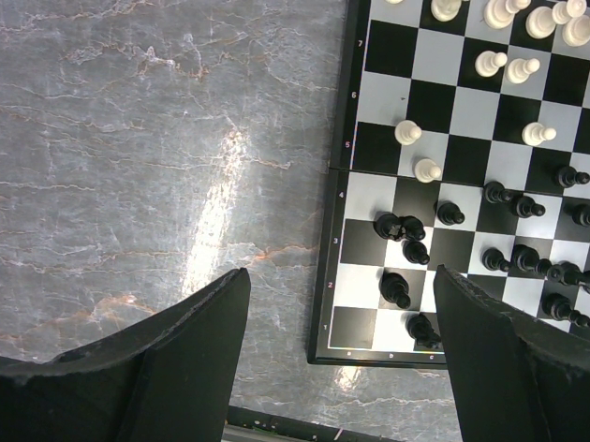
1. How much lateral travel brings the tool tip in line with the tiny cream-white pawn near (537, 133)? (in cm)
13.4 cm to the right
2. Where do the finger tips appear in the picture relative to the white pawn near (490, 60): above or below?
Below
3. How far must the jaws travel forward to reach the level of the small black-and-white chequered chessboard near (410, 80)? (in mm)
161 mm
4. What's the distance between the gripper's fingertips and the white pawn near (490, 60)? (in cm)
18.8 cm
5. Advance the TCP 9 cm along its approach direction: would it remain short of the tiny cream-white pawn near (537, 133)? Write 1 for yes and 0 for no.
1
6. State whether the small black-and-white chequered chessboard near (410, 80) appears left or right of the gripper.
Right
